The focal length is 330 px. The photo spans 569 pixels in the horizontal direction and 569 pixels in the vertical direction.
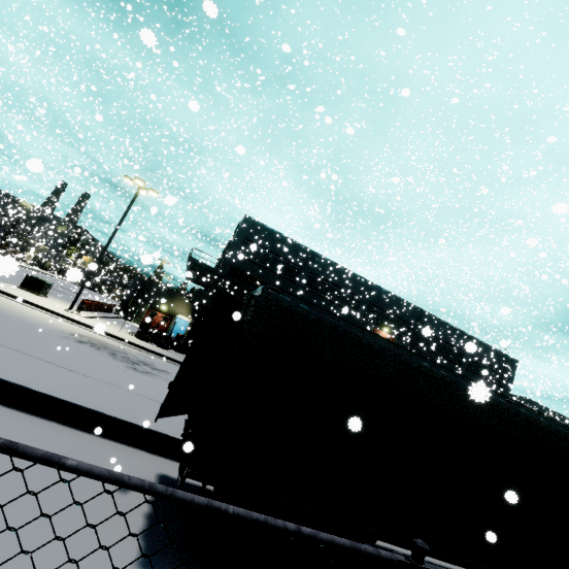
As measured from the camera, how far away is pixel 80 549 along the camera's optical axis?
4.05 metres

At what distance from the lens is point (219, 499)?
6339 mm

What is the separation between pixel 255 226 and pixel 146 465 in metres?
30.2

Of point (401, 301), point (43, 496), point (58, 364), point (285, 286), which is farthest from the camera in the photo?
point (401, 301)

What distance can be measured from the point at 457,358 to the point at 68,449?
4439 centimetres

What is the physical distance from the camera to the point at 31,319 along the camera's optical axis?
15771 millimetres

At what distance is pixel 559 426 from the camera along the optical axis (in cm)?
619

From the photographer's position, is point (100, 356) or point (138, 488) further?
point (100, 356)

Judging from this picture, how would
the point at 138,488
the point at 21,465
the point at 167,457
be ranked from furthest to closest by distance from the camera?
the point at 167,457 → the point at 21,465 → the point at 138,488

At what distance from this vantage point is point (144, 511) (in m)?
5.32

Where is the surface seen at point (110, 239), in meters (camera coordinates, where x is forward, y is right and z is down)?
(22.96, -11.98, -3.11)

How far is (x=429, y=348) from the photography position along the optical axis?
40361 millimetres

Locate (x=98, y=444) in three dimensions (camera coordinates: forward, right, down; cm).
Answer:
(685, -383, 330)

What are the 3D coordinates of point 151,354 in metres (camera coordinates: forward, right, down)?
(20.35, -8.17, 4.26)

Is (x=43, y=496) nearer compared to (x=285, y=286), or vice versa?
(x=43, y=496)

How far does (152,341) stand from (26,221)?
71.0 m

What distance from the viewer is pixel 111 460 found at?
173 inches

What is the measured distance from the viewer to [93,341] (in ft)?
54.8

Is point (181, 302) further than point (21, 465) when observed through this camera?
Yes

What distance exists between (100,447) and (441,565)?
8.60 m

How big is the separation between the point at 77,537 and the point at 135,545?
74cm

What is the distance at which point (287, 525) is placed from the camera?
131cm

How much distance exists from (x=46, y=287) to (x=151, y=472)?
2285 cm
